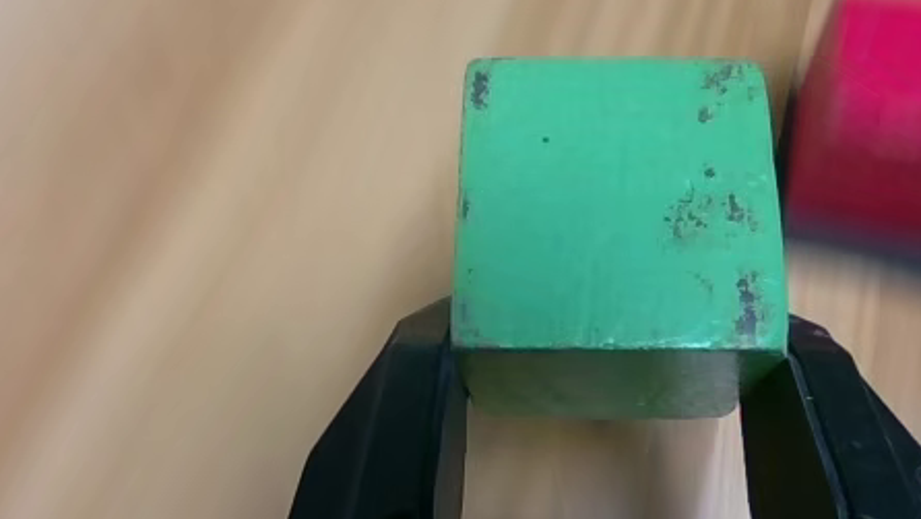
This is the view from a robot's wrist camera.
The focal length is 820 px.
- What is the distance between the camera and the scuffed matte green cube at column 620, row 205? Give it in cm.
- The scuffed matte green cube at column 620, row 205 appears at a camera distance of 9.5 centimeters.
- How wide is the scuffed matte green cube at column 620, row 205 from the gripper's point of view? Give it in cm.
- The scuffed matte green cube at column 620, row 205 has a width of 3.8 centimeters.
